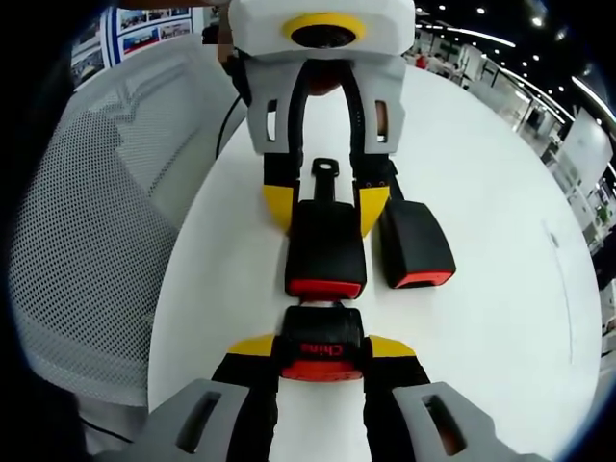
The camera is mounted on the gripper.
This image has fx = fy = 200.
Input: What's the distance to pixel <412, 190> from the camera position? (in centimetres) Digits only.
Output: 22.1
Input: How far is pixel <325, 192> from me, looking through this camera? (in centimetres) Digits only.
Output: 19.1
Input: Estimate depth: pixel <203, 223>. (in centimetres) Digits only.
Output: 17.9
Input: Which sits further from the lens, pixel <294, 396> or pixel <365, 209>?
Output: pixel <365, 209>
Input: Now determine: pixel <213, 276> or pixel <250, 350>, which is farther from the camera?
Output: pixel <213, 276>
